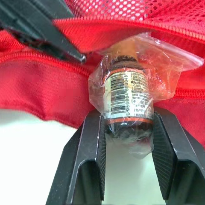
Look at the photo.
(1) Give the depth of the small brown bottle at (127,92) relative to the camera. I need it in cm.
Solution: 7.8 centimeters
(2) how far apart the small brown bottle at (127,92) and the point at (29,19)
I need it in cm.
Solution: 5.8 centimeters
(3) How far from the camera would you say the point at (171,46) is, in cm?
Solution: 9.1 centimeters
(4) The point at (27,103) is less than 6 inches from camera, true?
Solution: Yes
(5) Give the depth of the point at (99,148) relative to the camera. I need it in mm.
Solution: 64 millimeters
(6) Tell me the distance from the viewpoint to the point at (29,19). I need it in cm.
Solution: 7.9 centimeters
